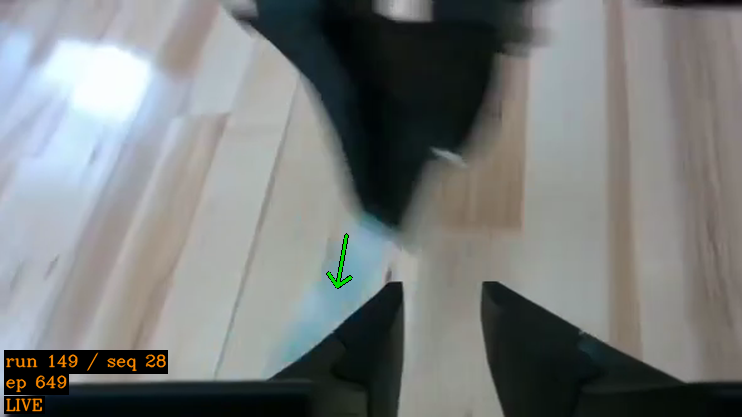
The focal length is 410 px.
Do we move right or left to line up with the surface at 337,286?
Left
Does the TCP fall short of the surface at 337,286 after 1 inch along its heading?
Yes
